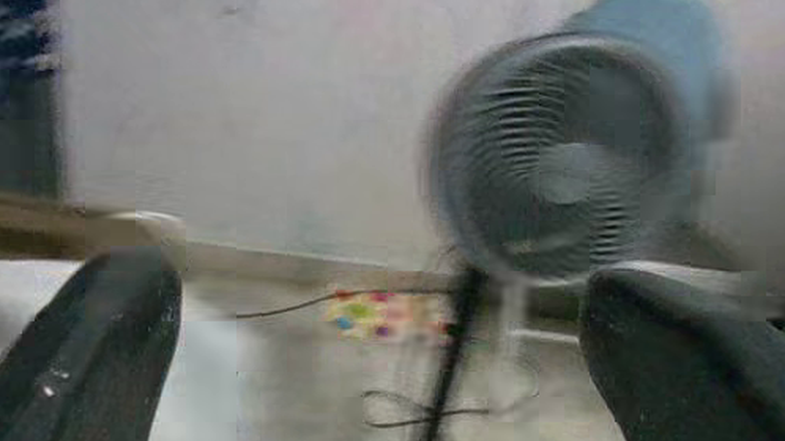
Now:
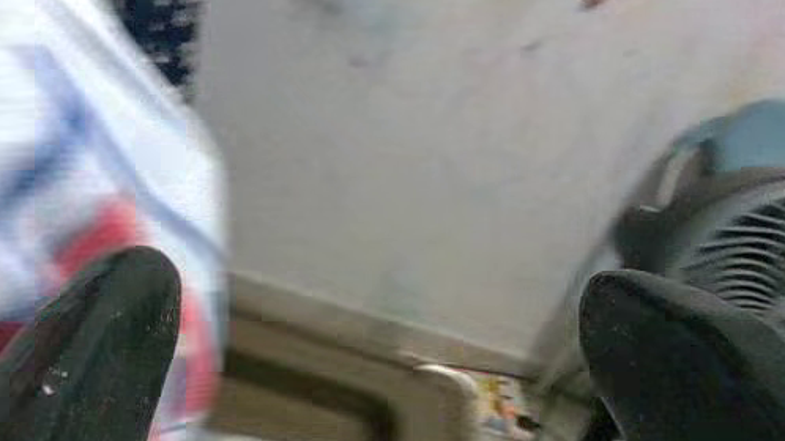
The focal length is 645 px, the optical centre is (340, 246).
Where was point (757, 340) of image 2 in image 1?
on the gripper
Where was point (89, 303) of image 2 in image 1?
on the gripper
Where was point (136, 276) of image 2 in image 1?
on the gripper
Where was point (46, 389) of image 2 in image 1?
on the gripper
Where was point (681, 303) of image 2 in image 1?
on the gripper
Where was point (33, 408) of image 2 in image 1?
on the gripper
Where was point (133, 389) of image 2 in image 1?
on the gripper
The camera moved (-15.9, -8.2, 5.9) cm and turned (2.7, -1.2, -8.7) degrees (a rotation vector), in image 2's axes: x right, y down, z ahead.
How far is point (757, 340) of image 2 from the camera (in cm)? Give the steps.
In image 1: it moves with the camera, so can't triangulate
Estimated depth ≈ 7.4 cm
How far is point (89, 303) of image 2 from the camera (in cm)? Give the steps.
In image 1: it moves with the camera, so can't triangulate
Estimated depth ≈ 7.8 cm
